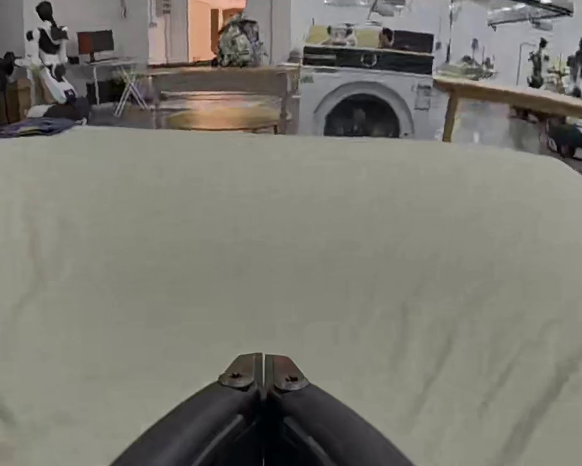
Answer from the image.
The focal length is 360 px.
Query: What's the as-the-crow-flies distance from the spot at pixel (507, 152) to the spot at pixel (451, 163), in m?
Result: The distance is about 0.333 m.
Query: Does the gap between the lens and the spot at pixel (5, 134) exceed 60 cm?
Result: yes
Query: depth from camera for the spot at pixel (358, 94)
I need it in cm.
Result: Looks like 149.5 cm.
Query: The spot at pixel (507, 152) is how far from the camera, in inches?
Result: Depth: 40.4 in.
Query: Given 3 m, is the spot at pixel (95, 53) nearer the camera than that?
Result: no
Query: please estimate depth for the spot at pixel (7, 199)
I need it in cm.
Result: 58.5 cm from the camera.
